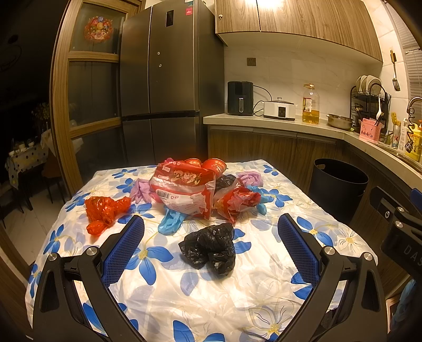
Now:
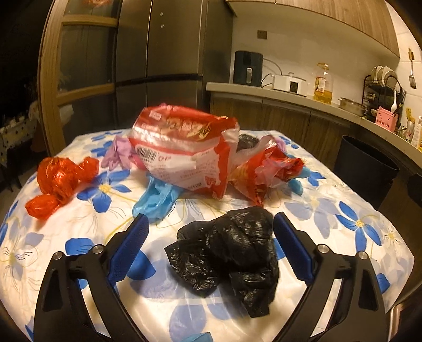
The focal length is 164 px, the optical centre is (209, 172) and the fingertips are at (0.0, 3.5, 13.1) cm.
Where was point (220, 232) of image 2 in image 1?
[203, 235]
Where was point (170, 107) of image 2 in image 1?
[175, 163]
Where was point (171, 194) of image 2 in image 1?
[180, 218]
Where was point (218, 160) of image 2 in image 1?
[205, 198]
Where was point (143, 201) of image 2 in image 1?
[164, 223]
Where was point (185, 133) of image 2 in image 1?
[186, 180]
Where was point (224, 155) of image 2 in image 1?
[208, 195]
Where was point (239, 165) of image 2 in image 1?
[218, 199]
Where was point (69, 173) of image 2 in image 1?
[112, 207]
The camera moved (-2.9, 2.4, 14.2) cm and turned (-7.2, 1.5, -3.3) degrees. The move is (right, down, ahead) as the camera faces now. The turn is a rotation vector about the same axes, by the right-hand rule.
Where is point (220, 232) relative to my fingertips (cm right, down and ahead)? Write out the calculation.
Match in image 1: (203, 235)
Lens distortion: too large to triangulate
Depth by eye ~ 10.5 cm
Right of the camera ~ 0.7 cm
Down from the camera ~ 4.1 cm
Offset = (right, down, depth) - fingertips = (0.7, 4.1, 10.5) - (0.0, 3.5, 13.1) = (0.7, 0.6, -2.6) cm
Between the fingers? maybe
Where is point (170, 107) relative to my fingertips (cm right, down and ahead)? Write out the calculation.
Match in image 1: (175, 163)
Lens distortion: too large to triangulate
Depth by eye ~ 22.9 cm
Right of the camera ~ -5.9 cm
Down from the camera ~ -9.8 cm
Offset = (right, down, depth) - fingertips = (-5.9, -9.8, 22.9) - (0.0, 3.5, 13.1) = (-5.9, -13.3, 9.8) cm
Between the fingers? no
